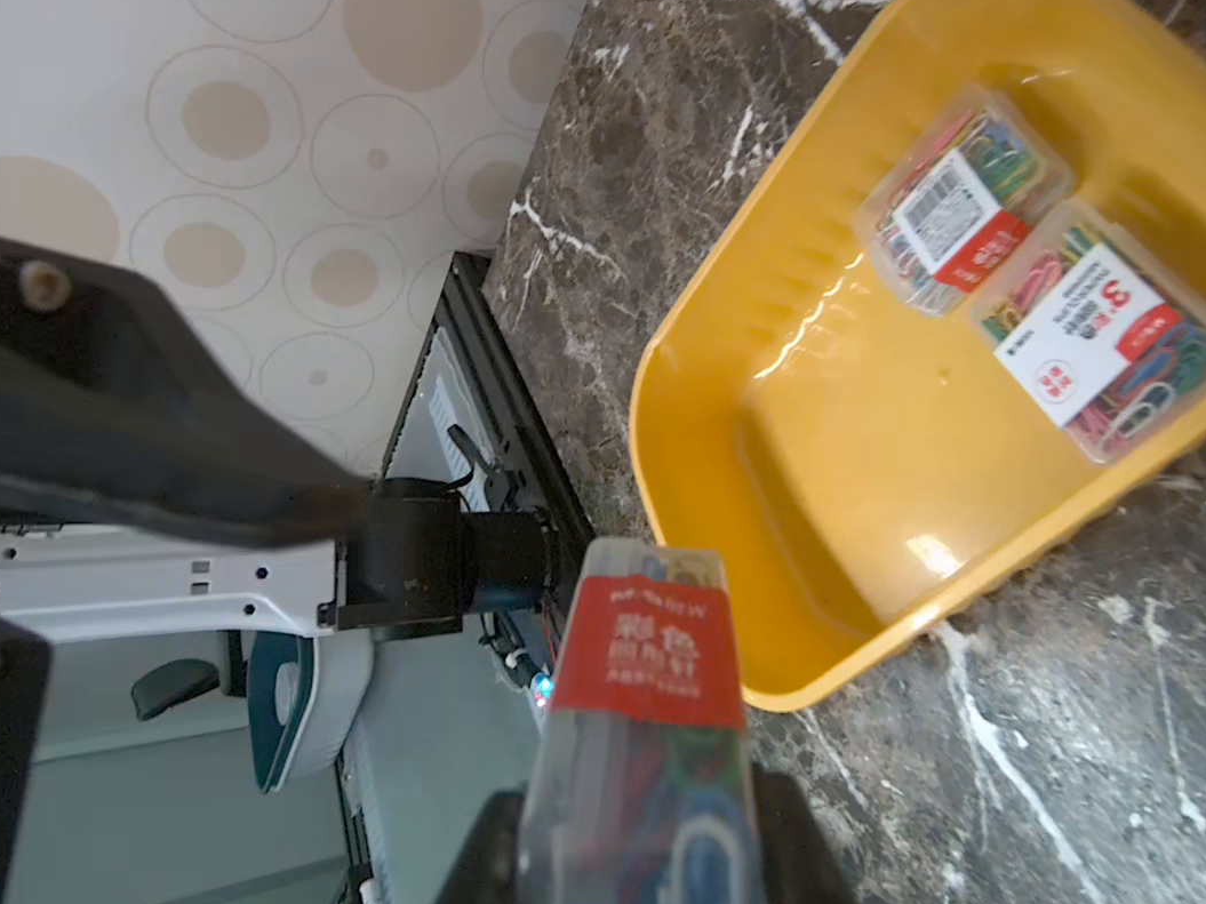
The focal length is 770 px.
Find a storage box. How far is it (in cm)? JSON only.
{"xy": [852, 434], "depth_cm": 33.6}
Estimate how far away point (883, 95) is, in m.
0.284
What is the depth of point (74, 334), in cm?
11.6
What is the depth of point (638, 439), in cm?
36.1
